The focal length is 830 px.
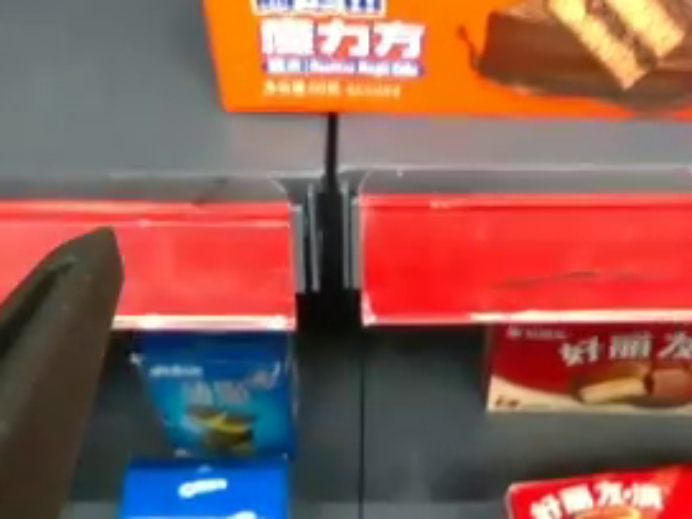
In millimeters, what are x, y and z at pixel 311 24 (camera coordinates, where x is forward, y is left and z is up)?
(252, 10, 70)

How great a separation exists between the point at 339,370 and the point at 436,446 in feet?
0.335

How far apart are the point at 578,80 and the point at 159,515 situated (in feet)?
1.153

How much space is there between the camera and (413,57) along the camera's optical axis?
25.7 cm

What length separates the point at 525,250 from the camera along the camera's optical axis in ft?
0.835

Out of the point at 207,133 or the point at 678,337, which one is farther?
the point at 678,337

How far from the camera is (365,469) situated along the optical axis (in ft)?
2.054

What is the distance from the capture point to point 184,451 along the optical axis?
2.037ft

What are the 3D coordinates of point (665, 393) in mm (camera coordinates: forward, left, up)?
(631, -246, -103)

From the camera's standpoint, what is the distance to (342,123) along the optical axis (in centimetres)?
27.2

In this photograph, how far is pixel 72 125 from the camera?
0.278 meters

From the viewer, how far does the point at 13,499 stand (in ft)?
0.287

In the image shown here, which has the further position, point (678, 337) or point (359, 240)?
point (678, 337)

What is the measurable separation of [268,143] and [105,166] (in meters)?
0.051

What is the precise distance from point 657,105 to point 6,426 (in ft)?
0.760

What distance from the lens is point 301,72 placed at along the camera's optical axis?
0.265 m

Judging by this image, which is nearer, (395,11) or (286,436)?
(395,11)

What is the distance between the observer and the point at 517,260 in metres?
0.256

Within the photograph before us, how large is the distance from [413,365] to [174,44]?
424 mm

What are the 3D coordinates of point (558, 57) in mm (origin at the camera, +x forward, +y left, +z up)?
(253, -64, 62)
